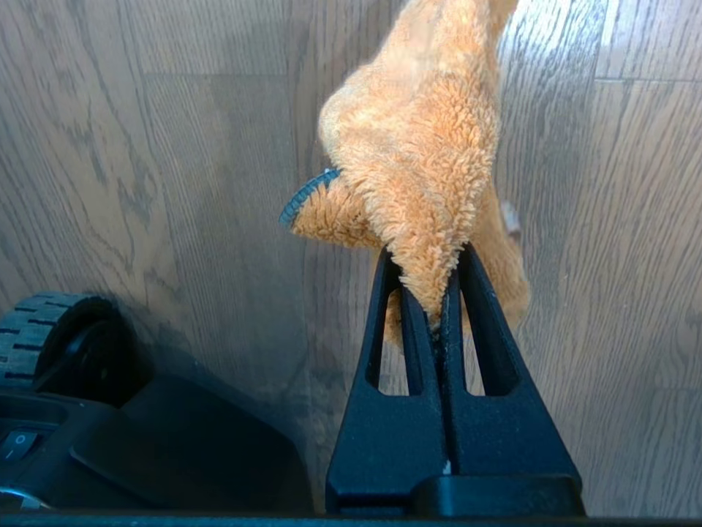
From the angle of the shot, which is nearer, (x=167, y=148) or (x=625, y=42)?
(x=625, y=42)

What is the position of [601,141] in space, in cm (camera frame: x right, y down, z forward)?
(20.6, -10.0, 37.4)

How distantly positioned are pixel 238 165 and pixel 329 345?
0.661ft

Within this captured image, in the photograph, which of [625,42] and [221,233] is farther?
[221,233]

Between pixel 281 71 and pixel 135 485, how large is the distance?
33.1cm

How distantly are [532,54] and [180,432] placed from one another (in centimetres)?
44.6

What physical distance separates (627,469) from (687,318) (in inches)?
8.03

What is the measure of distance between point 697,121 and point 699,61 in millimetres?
47

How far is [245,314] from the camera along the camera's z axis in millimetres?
495

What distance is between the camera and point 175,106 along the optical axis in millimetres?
415

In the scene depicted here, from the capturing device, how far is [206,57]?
39.4 centimetres

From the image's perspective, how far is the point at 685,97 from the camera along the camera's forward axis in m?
0.351

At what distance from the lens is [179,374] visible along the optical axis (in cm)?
54.4

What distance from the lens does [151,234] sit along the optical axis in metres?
0.472

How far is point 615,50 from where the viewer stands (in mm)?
345

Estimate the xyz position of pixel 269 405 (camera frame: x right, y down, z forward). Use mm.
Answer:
(-92, 162, 544)

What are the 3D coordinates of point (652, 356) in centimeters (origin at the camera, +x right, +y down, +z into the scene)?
(30.7, 9.5, 45.5)

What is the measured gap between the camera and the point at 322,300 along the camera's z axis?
47.5 centimetres

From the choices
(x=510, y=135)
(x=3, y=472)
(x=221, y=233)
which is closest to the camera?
(x=3, y=472)

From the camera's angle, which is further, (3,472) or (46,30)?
(46,30)

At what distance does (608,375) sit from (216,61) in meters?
0.477

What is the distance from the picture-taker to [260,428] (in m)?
0.537

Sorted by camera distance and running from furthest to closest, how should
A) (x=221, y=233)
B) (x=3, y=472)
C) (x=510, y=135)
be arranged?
(x=221, y=233) → (x=510, y=135) → (x=3, y=472)
